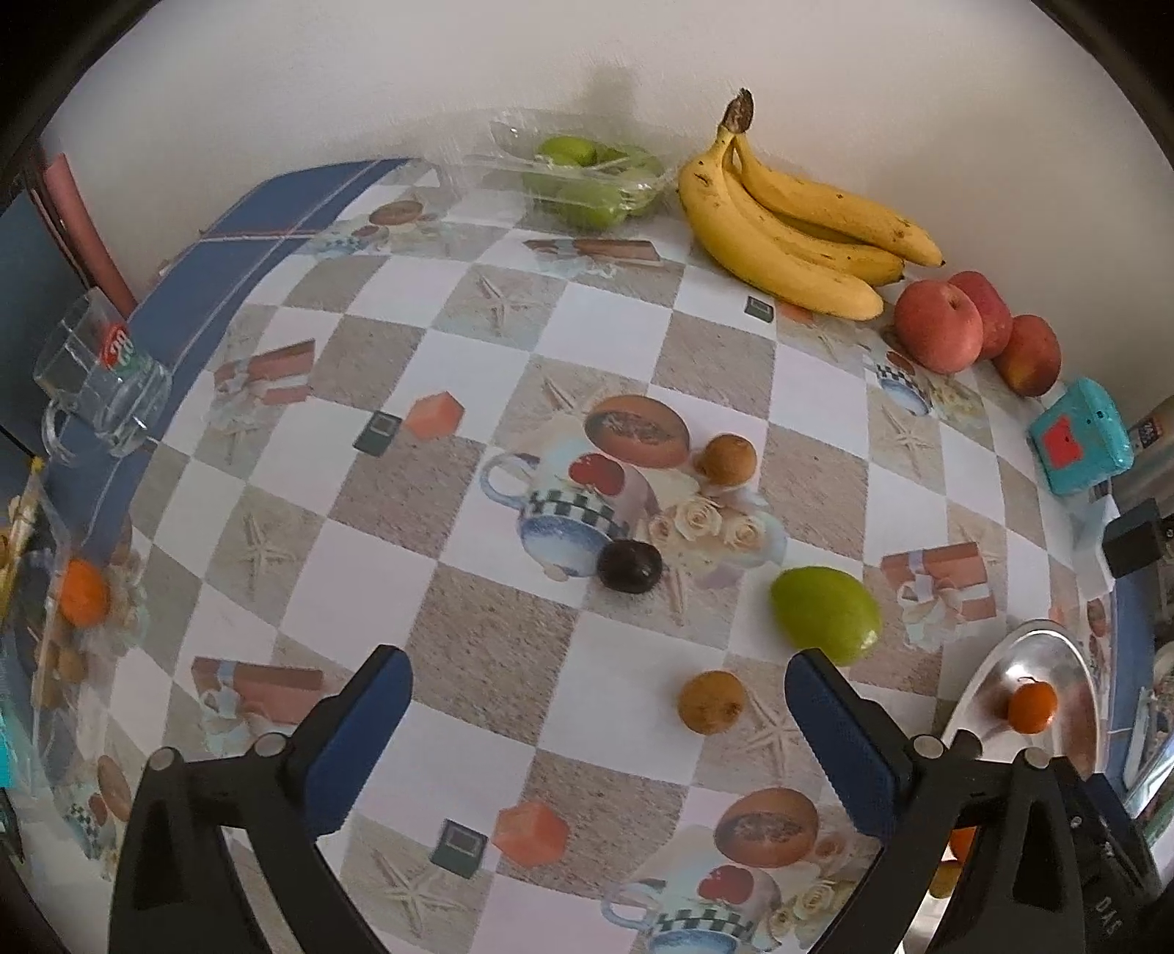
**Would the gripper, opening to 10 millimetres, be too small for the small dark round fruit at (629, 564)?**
yes

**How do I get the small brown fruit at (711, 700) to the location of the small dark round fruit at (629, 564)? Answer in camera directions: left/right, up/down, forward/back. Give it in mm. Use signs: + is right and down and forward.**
[-30, -50, 20]

